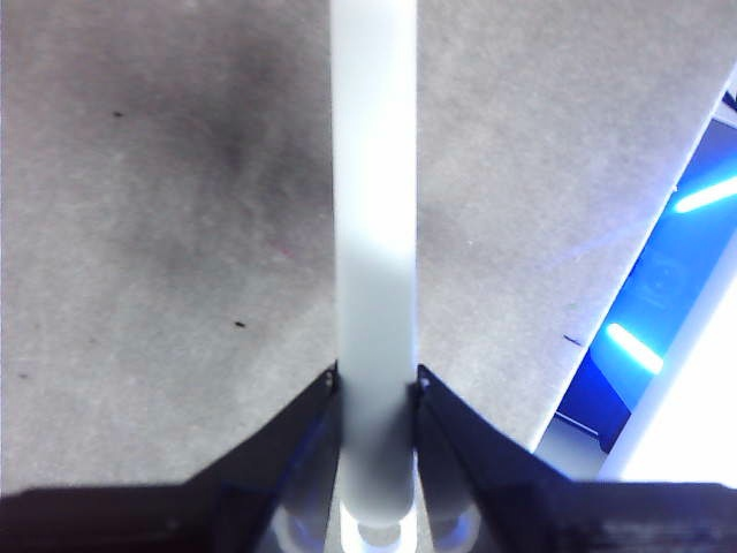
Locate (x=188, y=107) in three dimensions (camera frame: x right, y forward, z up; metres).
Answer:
(-0.092, 0.257, 0.083)

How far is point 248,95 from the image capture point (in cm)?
25.3

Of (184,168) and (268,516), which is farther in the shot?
(184,168)

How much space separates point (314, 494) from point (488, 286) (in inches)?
6.37

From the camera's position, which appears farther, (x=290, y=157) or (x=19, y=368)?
(x=19, y=368)

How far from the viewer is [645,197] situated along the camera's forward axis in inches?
9.10

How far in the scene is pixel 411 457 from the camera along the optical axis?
119mm

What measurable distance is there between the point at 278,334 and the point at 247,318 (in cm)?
1.8

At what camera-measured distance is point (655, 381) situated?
0.814 feet

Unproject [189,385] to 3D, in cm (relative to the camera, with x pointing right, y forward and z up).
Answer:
(-9.5, 26.6, -5.5)

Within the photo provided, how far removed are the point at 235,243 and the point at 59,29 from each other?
0.467 ft

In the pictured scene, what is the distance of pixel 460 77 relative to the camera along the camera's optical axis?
0.239m

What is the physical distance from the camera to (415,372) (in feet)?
0.378

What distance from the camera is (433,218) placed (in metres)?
0.245

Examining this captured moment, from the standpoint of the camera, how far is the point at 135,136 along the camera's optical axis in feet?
0.859

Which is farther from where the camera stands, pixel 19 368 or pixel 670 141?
pixel 19 368

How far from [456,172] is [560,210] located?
0.050 m

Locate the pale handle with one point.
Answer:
(374,230)
